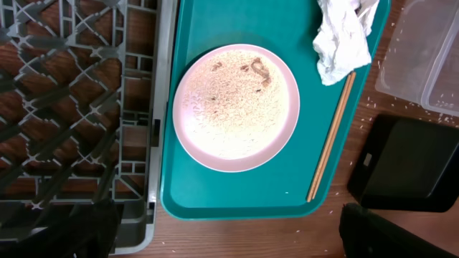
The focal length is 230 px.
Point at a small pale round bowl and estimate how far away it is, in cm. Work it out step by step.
Location: (242, 164)
Edge pixels: (236, 44), (236, 171)
Apparent size = 171 - 44 = 127 px
True size: about 18.7 cm
Distance from the camera = focal length * true size / apparent size = 230 * 18.7 / 127 = 33.9 cm
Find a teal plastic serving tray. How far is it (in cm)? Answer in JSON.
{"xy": [206, 193], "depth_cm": 38.4}
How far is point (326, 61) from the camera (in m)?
0.337
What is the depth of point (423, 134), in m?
0.472
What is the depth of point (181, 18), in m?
0.283
